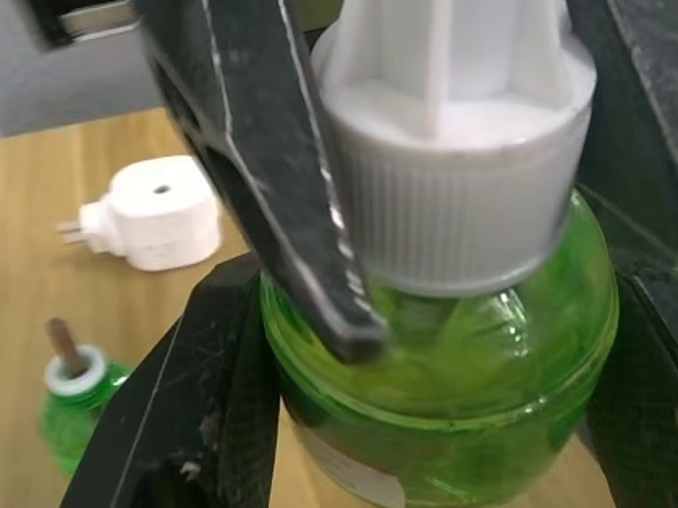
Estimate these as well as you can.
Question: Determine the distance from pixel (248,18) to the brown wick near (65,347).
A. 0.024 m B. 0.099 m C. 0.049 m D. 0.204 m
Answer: D. 0.204 m

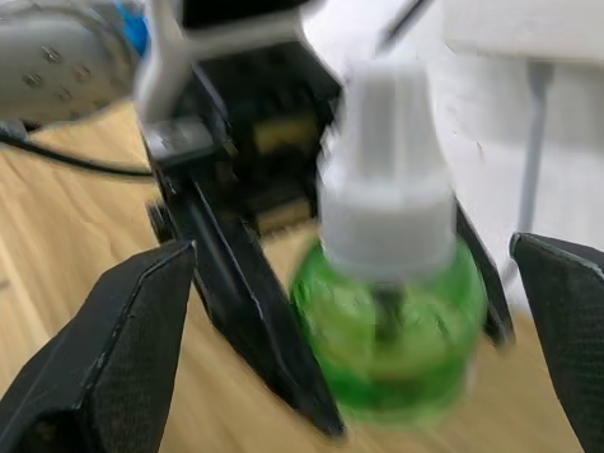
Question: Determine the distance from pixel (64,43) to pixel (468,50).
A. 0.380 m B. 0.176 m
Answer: B. 0.176 m

